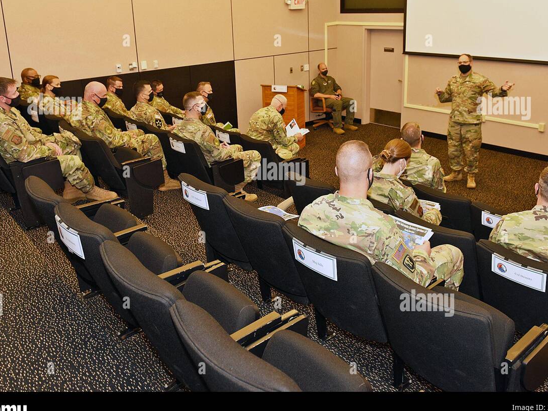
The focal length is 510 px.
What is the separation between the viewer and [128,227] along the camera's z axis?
10.3 feet

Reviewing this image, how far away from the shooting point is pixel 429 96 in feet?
27.5

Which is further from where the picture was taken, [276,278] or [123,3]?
[123,3]

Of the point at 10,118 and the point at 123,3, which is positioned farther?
the point at 123,3

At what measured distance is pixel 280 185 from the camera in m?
5.64

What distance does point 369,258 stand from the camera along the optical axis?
7.78 feet

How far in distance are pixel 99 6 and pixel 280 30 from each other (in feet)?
10.8

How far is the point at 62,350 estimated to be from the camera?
2885mm

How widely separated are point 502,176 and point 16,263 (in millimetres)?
5527

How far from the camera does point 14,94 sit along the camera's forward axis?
476 cm

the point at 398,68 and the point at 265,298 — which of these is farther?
the point at 398,68

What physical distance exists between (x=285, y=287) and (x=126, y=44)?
5.66 m

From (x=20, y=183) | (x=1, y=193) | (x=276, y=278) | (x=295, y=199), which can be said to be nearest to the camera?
(x=276, y=278)

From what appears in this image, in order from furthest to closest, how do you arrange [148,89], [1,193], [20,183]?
[148,89]
[1,193]
[20,183]

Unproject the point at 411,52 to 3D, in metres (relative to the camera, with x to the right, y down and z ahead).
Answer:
(2.26, -2.51, 8.40)

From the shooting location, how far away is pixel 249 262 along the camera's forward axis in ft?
10.7

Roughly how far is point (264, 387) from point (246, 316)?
909 millimetres

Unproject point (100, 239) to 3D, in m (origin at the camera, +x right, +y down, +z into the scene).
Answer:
(-0.75, 0.14, 2.22)

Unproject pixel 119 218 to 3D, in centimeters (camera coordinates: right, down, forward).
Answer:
(-96, 8, 322)

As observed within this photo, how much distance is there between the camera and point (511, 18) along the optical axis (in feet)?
22.4

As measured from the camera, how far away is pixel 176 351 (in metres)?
1.93

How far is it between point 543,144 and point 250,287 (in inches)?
210

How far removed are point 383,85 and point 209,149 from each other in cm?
535
